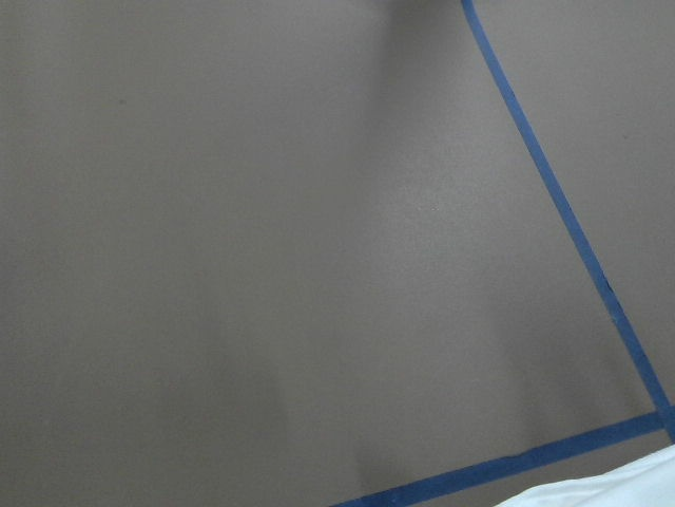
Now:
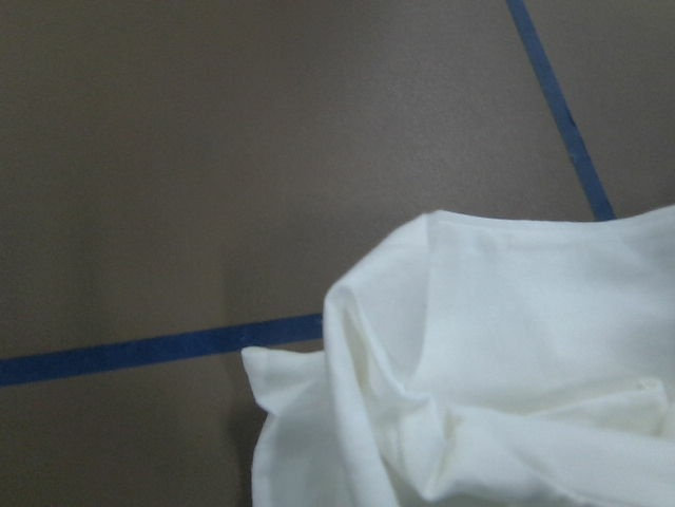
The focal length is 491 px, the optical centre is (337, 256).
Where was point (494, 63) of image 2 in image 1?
[516, 208]
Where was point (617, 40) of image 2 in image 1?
[601, 177]
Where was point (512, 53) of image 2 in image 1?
[527, 198]
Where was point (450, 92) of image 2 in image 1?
[489, 237]
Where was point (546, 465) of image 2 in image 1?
out of view
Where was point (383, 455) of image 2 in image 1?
out of view
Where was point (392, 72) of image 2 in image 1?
[444, 225]
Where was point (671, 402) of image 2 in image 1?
out of view
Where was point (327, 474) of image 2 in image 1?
out of view
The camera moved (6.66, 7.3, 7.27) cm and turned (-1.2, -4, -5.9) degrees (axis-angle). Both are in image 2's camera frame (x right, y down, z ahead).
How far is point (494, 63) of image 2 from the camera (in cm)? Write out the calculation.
In image 1: (516, 208)
Lens distortion: small
Without the rotation = (516, 208) rotated by (1.2, 4, 5.9) degrees = (561, 217)
Shift in y = 217 - 63 = 154 px
Pixels from centre = 217 - 256 = -39 px
Depth = (focal length * move down - pixels from centre * move ahead) / shift = (491 * 7.3 - (-39) * 7.27) / 154 = (3584.3 - (-283.53)) / 154 = 3867.83 / 154 = 25.1 cm
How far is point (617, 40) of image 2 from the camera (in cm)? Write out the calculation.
In image 1: (601, 177)
Lens distortion: small
Without the rotation = (601, 177) rotated by (1.2, 4, 5.9) degrees = (656, 194)
Shift in y = 194 - 40 = 154 px
Pixels from centre = 194 - 256 = -62 px
Depth = (focal length * move down - pixels from centre * move ahead) / shift = (491 * 7.3 - (-62) * 7.27) / 154 = (3584.3 - (-450.74)) / 154 = 4035.04 / 154 = 26.2 cm
